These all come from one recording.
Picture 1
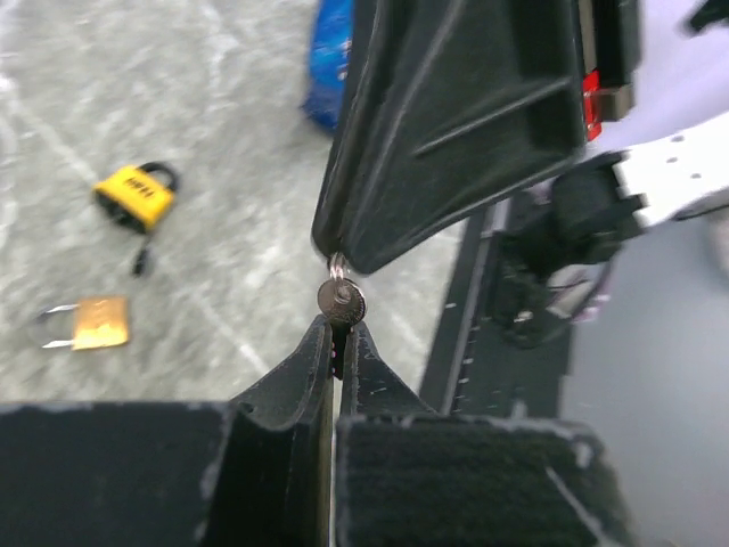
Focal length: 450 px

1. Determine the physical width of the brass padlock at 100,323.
Just about 1.3 inches.
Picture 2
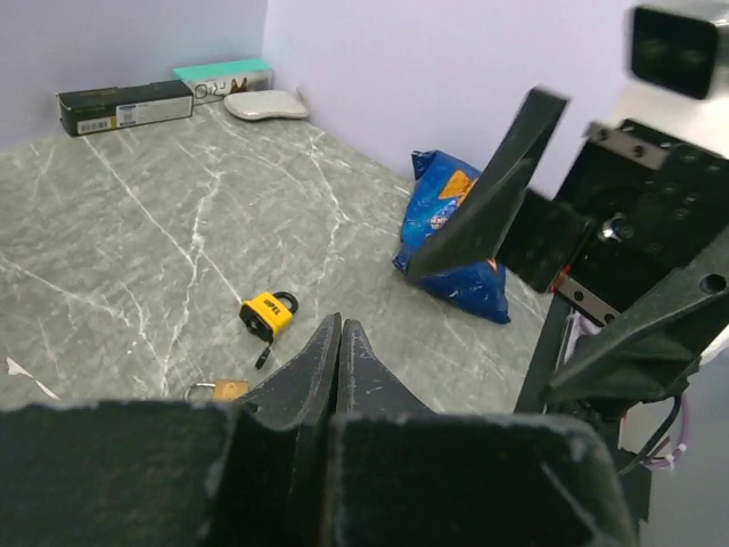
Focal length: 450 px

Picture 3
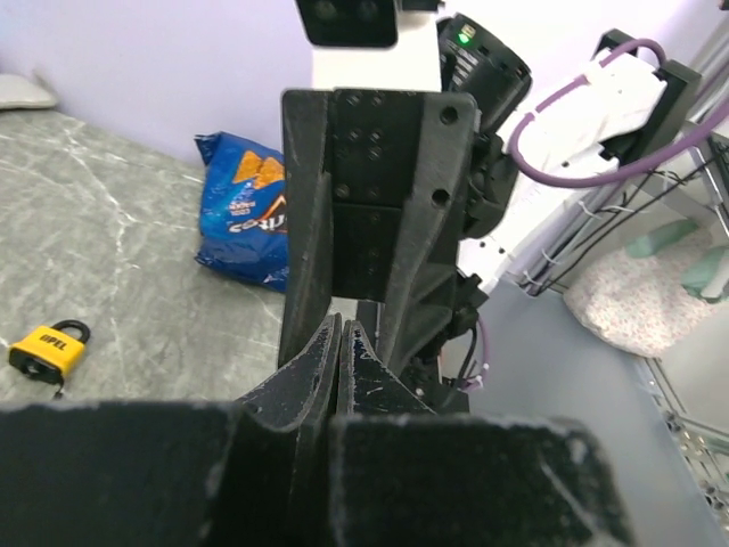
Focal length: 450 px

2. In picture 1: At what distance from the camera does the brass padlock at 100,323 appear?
I'd estimate 12.3 inches.
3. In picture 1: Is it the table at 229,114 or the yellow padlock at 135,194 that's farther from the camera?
The table is the farther one.
